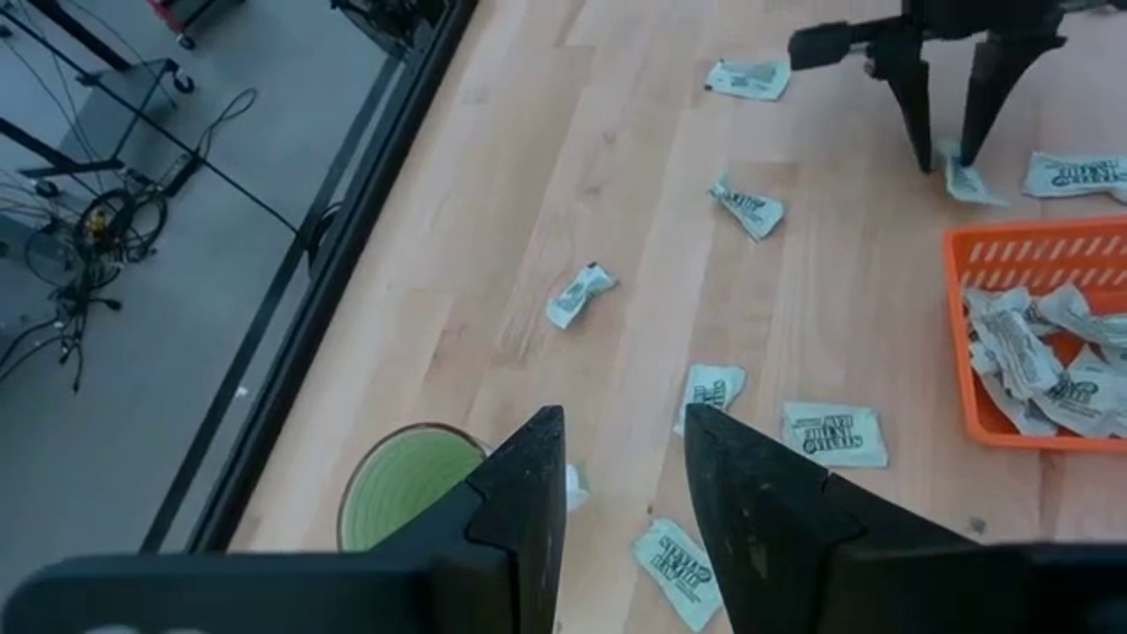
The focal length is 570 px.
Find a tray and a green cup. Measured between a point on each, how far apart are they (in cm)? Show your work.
Tray: at (1039, 256), depth: about 29.2 cm
Green cup: at (405, 485), depth: about 27.8 cm
Difference in the image plane: about 34.3 cm
Depth difference = 29.2 - 27.8 = 1.4 cm
Total distance = sqrt(difference in the image plane^2 + depth difference^2) = sqrt(34.3^2 + 1.4^2) = 34.3 cm
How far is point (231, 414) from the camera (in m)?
1.688
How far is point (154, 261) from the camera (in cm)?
213.7
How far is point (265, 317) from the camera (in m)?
1.816
